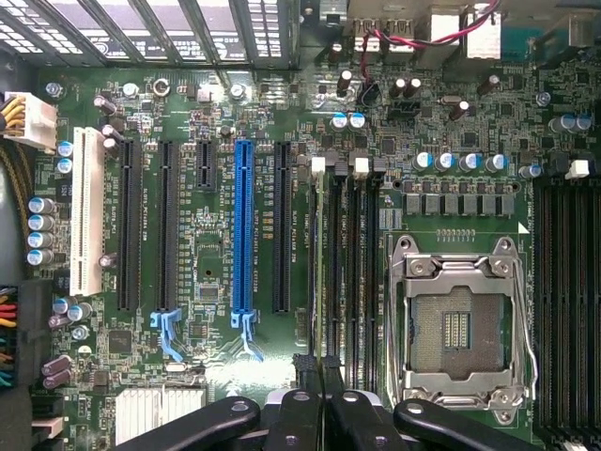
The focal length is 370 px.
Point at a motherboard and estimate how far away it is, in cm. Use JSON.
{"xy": [242, 221], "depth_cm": 19.8}
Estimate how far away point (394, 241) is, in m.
0.203
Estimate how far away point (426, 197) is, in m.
0.201
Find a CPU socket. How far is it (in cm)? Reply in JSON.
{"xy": [460, 352], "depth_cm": 20.0}
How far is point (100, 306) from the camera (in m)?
0.200
